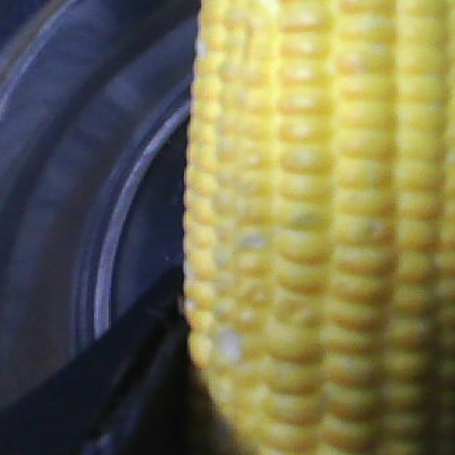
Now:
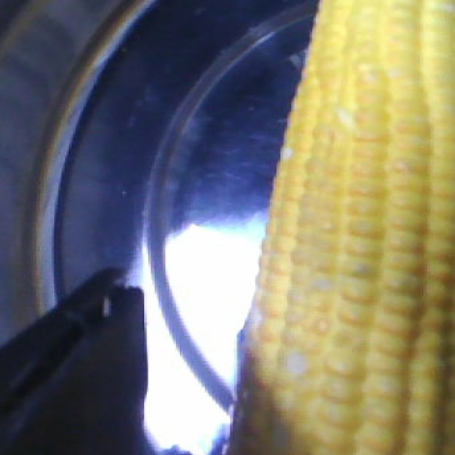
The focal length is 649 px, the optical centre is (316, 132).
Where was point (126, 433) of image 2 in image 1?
on the gripper
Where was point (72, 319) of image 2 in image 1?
on the gripper
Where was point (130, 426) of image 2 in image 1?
on the gripper
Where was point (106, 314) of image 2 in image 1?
on the gripper
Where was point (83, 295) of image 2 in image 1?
on the gripper
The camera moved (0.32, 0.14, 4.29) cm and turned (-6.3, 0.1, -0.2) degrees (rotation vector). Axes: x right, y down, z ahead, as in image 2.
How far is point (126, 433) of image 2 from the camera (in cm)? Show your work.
In image 1: it moves with the camera, so can't triangulate
Depth ~ 10.7 cm
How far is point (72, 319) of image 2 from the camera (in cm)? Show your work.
In image 1: it moves with the camera, so can't triangulate
Depth ~ 9.3 cm
